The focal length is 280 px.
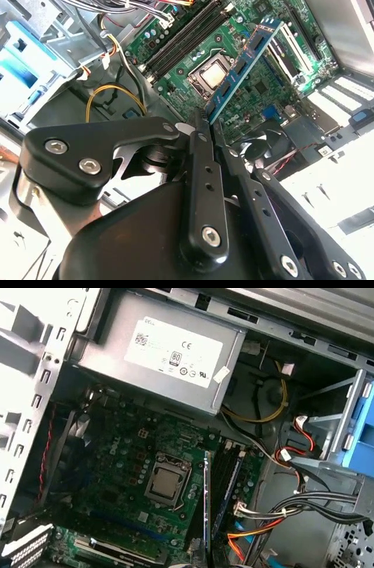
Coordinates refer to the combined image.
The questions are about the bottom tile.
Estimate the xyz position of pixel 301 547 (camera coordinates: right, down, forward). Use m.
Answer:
(0.170, 0.176, 0.398)

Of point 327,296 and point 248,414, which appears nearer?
point 327,296

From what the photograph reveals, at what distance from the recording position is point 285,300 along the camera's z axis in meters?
0.232

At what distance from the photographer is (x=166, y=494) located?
1.243 ft

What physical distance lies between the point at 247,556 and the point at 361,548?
0.497ft

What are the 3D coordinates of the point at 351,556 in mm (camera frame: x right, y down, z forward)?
(218, 171, 356)

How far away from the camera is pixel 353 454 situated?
232 mm

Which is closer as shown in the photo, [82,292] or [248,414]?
[82,292]

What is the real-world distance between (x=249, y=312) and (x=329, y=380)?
0.446ft

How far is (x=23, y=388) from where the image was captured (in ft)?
1.307

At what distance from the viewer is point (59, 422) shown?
24.7 cm

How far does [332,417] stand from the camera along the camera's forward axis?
27.6 centimetres

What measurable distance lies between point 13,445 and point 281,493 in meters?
0.335

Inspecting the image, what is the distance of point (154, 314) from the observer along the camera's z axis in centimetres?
25.0

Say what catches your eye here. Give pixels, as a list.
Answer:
- ram (205, 498)

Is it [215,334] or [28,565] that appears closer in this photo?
[215,334]

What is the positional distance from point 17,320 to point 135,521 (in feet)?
1.016

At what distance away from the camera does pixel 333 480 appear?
0.338 m
